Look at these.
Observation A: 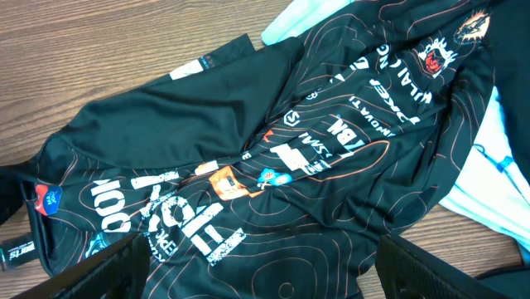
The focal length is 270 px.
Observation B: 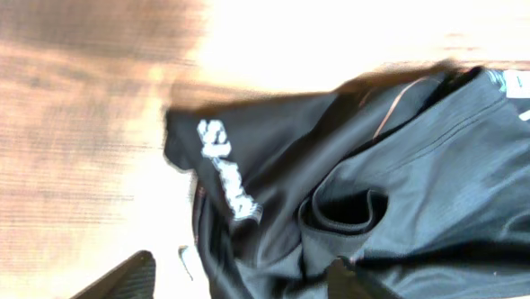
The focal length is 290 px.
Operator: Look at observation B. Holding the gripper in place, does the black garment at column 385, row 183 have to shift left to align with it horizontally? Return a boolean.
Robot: true
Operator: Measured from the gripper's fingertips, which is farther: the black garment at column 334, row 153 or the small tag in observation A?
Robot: the small tag
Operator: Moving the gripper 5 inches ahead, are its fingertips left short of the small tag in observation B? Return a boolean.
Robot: false
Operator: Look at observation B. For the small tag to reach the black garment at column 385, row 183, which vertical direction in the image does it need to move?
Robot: down
